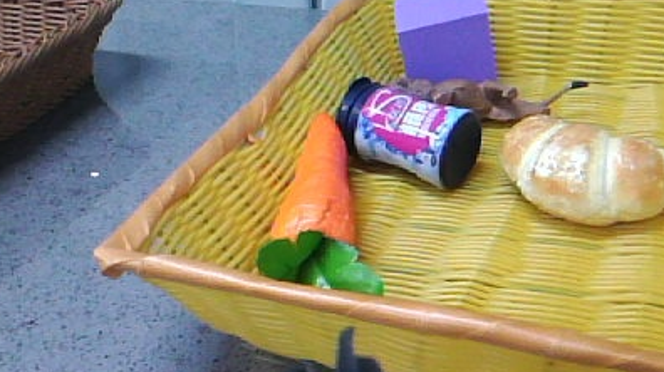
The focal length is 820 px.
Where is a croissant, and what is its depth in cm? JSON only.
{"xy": [587, 175], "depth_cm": 42.4}
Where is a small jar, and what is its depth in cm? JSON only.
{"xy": [391, 124], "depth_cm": 48.2}
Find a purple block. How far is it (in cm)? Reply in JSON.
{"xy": [443, 20], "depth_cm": 53.3}
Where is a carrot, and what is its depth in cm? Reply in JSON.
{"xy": [316, 205], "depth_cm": 39.9}
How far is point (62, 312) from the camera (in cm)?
41.9
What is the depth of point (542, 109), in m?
0.54
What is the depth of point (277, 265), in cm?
37.3
